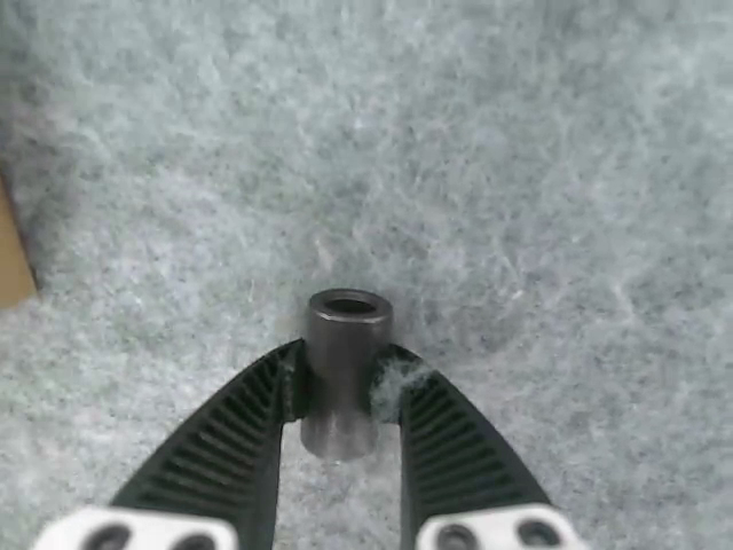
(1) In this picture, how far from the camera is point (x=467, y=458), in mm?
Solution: 91 millimeters
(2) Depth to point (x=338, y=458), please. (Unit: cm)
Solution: 11.6 centimeters
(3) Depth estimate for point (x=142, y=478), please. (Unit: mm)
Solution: 83 millimeters
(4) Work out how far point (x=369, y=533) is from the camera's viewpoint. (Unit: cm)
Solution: 13.9 centimeters
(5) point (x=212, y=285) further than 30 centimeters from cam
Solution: no
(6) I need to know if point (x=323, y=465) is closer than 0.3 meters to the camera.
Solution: yes
